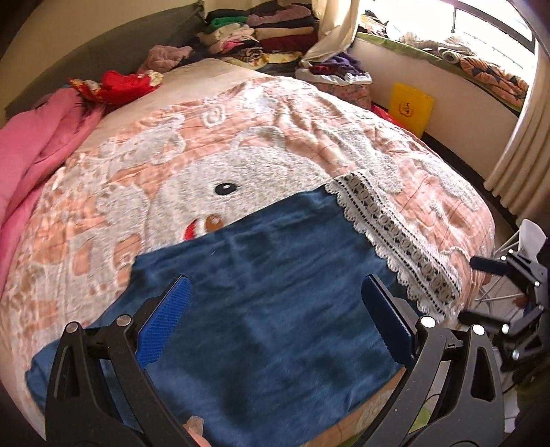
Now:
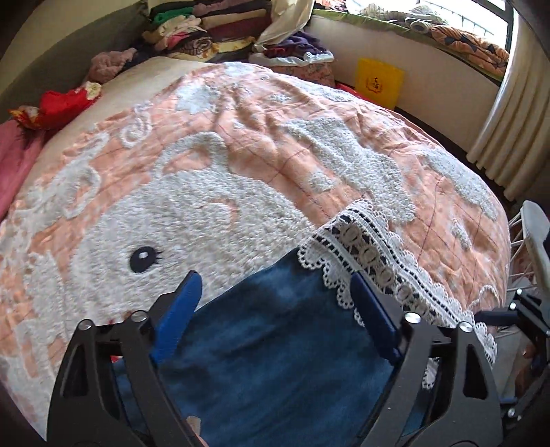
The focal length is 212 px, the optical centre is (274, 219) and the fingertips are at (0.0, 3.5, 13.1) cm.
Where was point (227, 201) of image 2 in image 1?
[285, 165]
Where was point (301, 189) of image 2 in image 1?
[330, 164]
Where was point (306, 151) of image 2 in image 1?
[335, 145]
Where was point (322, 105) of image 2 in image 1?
[351, 119]
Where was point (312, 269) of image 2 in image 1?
[332, 193]
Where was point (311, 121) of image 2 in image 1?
[341, 128]
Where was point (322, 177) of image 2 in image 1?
[343, 159]
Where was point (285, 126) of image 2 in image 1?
[323, 130]
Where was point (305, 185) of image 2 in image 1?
[332, 162]
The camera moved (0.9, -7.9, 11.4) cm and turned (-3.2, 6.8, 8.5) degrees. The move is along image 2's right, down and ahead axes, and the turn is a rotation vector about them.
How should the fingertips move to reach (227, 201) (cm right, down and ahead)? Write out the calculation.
Same point in image 1: (285, 165)
Lens distortion: small
Corrected for the turn = (285, 165) rotated by (3.2, -6.8, -8.5) degrees = (251, 153)
Disparity in y = 153 − 201 = -48 px
Pixels from centre = 153 − 219 = -66 px
Depth = (focal length × move down − pixels from centre × move ahead) ÷ disparity = (212 × (-7.9) − (-66) × 11.4) ÷ (-48) = (-1674.8 − (-752.4)) ÷ (-48) = -922.4 ÷ (-48) = 19.2 cm
Right of the camera = (x − centre x) × depth ÷ focal length = (227 − 274) × 19.2 ÷ 212 = -4.3 cm
Down from the camera = (y − centre y) × depth ÷ focal length = (201 − 219) × 19.2 ÷ 212 = -1.6 cm
Offset = (right, down, depth) − fingertips = (-4.3, -1.6, 19.2) − (0.0, 3.5, 13.1) = (-4.3, -5.1, 6.1) cm
Between the fingers? no
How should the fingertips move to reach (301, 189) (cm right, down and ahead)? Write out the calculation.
Same point in image 1: (330, 164)
Lens distortion: too large to triangulate
Estimated depth ≈ 18.3 cm
Right of the camera = (x − centre x) × depth ÷ focal length = (301 − 274) × 18.3 ÷ 212 = 2.3 cm
Down from the camera = (y − centre y) × depth ÷ focal length = (189 − 219) × 18.3 ÷ 212 = -2.6 cm
Offset = (right, down, depth) − fingertips = (2.3, -2.6, 18.3) − (0.0, 3.5, 13.1) = (2.3, -6.1, 5.2) cm
Between the fingers? no
